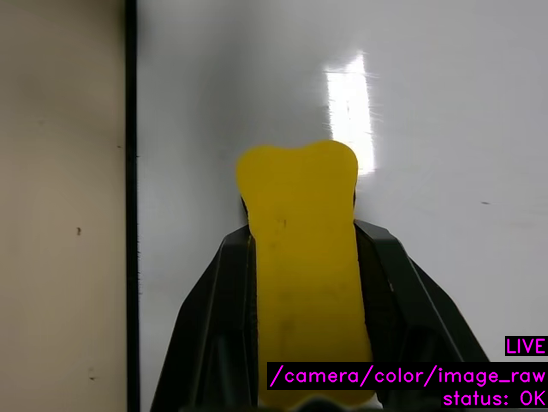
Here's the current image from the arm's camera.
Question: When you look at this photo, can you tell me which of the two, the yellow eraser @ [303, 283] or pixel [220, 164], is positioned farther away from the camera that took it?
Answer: pixel [220, 164]

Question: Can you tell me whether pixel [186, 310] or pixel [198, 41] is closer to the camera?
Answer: pixel [186, 310]

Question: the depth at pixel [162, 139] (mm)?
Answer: 117 mm

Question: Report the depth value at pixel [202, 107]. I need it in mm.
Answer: 120 mm

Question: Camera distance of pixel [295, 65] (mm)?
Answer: 124 mm

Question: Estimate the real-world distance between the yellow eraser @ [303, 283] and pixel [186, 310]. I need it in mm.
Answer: 29 mm

